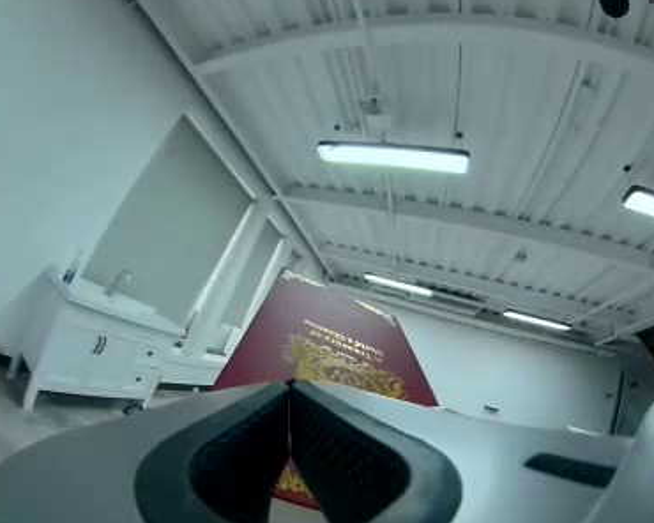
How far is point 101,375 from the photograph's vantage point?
4.379 ft

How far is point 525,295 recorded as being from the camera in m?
3.793

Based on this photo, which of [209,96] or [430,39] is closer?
[430,39]

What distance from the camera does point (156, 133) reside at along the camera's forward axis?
5.836 feet

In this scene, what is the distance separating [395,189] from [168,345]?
2.692 meters

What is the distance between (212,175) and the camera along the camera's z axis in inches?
100.62

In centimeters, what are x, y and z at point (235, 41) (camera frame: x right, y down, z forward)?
(-67.1, -174.7, 164.4)

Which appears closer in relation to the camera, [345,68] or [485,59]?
[485,59]

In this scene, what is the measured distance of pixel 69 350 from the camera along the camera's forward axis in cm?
111.7

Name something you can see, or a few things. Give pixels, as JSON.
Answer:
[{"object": "book", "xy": [327, 348]}]

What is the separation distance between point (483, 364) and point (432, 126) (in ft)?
13.941

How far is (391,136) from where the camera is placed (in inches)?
86.12

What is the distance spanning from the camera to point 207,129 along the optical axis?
2260 mm

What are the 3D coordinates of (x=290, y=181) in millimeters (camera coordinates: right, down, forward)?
(-464, -1061, 3388)

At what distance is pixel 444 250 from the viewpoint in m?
3.646

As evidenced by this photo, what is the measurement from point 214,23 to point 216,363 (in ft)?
11.878

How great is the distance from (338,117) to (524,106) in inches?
56.97
